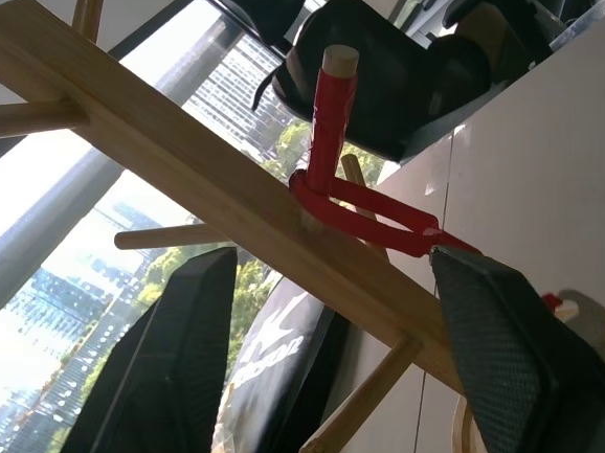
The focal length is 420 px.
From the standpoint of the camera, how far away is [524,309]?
0.234ft

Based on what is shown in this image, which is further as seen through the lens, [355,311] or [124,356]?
[355,311]

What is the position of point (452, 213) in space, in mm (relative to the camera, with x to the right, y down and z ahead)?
(160, -13, 443)

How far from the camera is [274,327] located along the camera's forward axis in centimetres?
61.9

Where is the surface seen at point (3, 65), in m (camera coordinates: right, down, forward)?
(-0.100, -0.054, 0.134)

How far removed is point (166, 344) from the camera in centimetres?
6.4

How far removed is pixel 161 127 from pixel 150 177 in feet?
0.064

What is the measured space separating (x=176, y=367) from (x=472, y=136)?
1.717ft

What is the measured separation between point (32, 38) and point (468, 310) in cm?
15.3

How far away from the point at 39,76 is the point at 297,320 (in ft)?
1.466

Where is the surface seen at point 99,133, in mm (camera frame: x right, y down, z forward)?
(-72, -33, 144)

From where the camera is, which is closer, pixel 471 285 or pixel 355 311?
pixel 471 285

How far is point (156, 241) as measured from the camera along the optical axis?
0.195 m

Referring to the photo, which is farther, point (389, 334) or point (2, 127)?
point (389, 334)

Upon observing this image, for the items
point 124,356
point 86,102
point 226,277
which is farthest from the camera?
point 86,102

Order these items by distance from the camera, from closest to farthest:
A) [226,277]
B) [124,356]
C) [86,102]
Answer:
[124,356]
[226,277]
[86,102]

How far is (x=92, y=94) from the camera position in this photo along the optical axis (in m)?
0.134

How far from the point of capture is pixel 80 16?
0.552 feet

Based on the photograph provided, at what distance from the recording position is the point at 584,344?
6.6 cm

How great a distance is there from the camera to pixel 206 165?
146 millimetres

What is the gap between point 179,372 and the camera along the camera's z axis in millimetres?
62

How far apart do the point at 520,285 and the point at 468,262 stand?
13 millimetres

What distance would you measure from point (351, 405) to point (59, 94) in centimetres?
15.3
